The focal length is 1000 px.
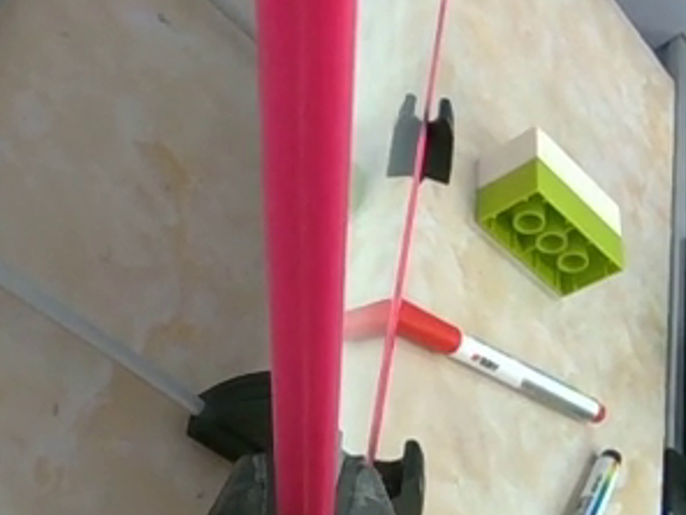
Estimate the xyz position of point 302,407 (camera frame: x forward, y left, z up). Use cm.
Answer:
(9.3, 0.4, -1.4)

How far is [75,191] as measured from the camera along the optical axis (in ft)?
0.894

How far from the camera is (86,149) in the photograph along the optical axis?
0.282 metres

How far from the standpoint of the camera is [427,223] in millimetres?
402

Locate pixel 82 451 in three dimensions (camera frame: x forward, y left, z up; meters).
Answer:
(0.239, 0.064, -0.047)

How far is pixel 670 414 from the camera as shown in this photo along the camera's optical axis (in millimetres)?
492

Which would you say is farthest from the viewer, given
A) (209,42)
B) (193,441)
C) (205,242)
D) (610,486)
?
(610,486)

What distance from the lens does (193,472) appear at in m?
0.253

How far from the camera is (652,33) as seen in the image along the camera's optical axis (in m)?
0.765

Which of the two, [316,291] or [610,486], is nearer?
[316,291]

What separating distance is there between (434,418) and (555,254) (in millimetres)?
123

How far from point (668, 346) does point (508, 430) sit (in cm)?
18.0

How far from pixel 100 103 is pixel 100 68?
12 millimetres

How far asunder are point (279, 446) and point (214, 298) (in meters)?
0.198

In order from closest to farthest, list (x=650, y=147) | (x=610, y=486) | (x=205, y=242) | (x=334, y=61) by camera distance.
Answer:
(x=334, y=61) → (x=205, y=242) → (x=610, y=486) → (x=650, y=147)

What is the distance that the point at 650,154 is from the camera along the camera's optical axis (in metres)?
0.619

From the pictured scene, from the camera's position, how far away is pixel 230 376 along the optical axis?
286 mm

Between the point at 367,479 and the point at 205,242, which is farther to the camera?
the point at 205,242

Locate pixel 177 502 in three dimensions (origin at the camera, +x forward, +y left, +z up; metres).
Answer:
(0.253, 0.043, -0.063)

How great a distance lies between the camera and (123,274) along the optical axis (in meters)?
0.272

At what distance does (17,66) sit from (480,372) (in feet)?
0.667

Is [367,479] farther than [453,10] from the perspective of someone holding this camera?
No

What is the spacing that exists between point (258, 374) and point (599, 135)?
0.344 metres
